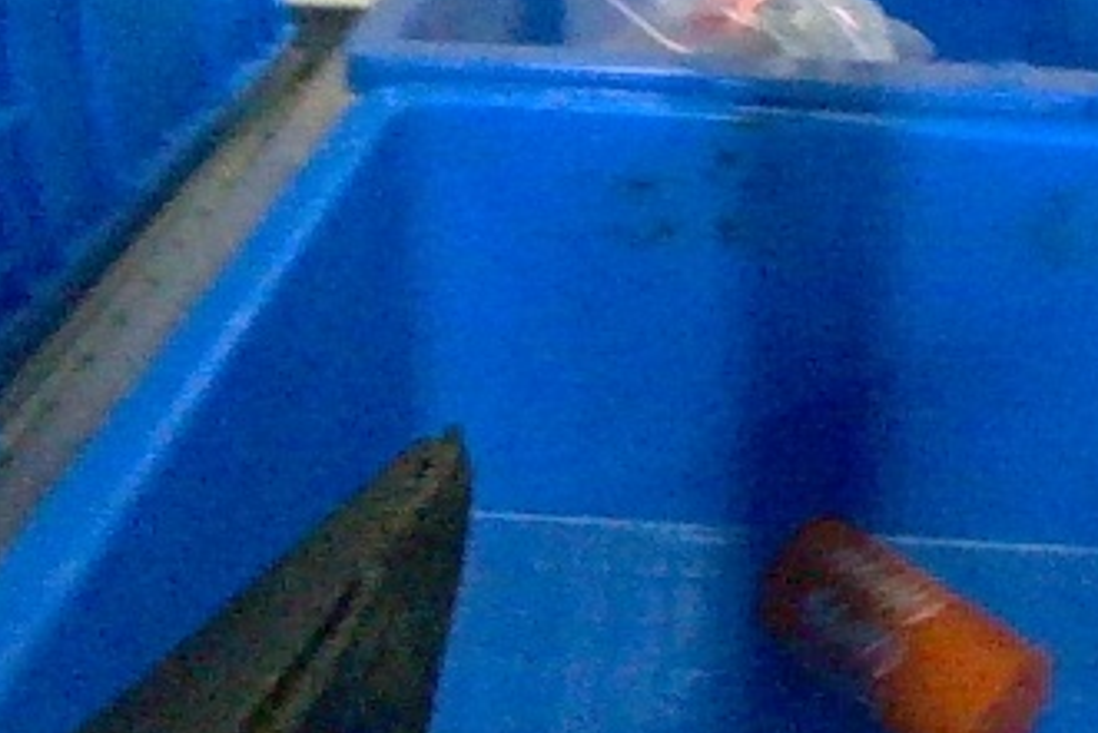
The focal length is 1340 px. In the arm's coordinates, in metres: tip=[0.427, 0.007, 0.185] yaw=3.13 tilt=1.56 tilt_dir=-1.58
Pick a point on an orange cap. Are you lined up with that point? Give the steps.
Orange cap: at (913, 651)
Where the gripper would land if lowered straight down: below the picture
Error right in the picture ≈ 0.047 m
Error up in the picture ≈ 0.186 m
Picture right, in the arm's axes = (cos(yaw), sin(yaw)) = (cos(3.13), sin(3.13)) = (-1.000, 0.012)
Picture up, in the arm's axes = (-sin(yaw), cos(yaw)) = (-0.012, -1.000)
Move = error right · picture right + error up · picture up = 0.047 · (-1.000, 0.012) + 0.186 · (-0.012, -1.000) = (-0.049, -0.185) m
Target = tip + move = (0.427, 0.007) + (-0.049, -0.185) = (0.378, -0.178) m
Length of the move = √((-0.049)² + (-0.185)²) = 0.191 m
Lined up (within 0.02 m)? 0.191 ≥ 0.02, so no
